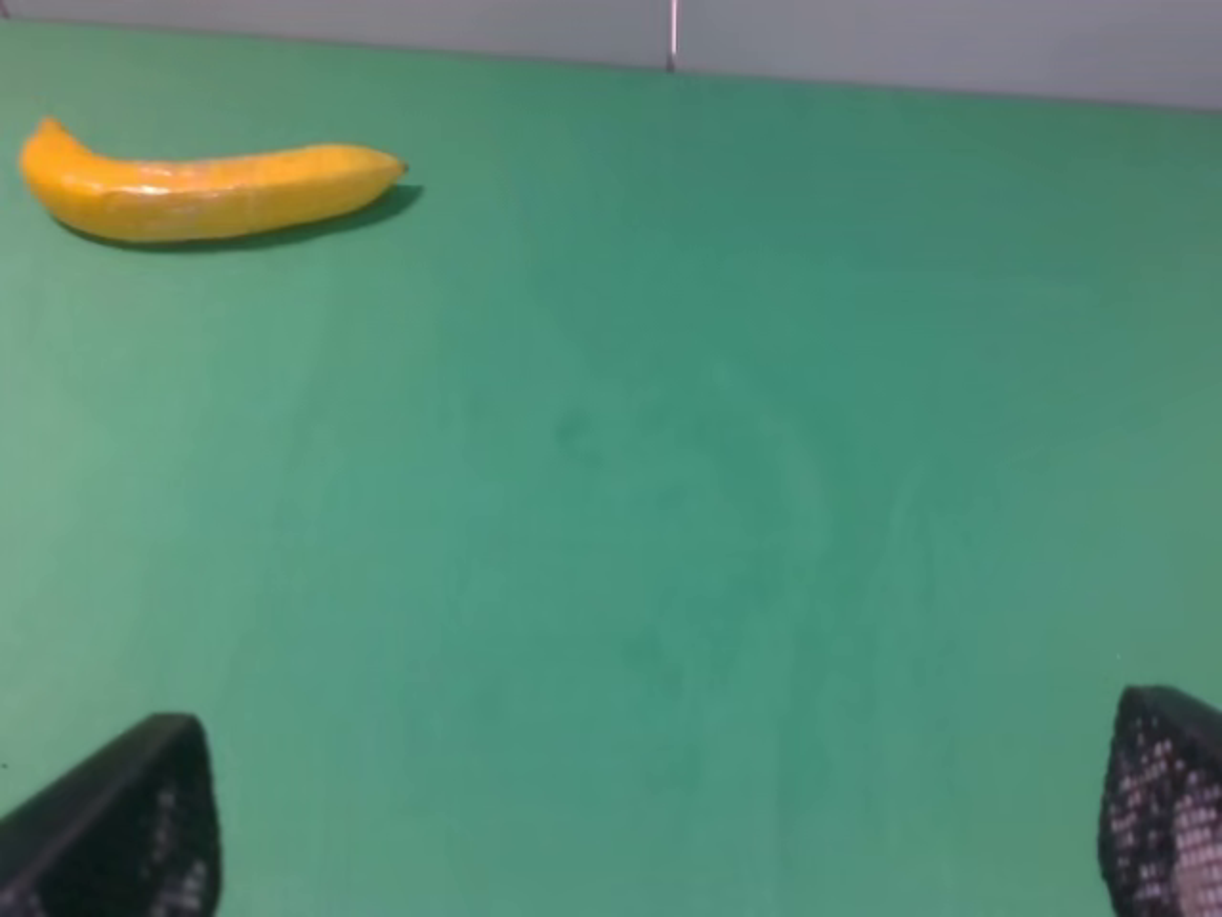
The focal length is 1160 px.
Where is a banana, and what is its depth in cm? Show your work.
Location: (201, 191)
Edge pixels: (24, 175), (366, 205)
Apparent size = sqrt((366 - 24)^2 + (205 - 175)^2) = 343 px
Real size ≈ 16.1 cm
Depth = focal length * real size / apparent size = 1160 * 16.1 / 343 = 54.4 cm
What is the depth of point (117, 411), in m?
0.49
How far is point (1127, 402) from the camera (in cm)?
50.6
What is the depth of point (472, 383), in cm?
50.7
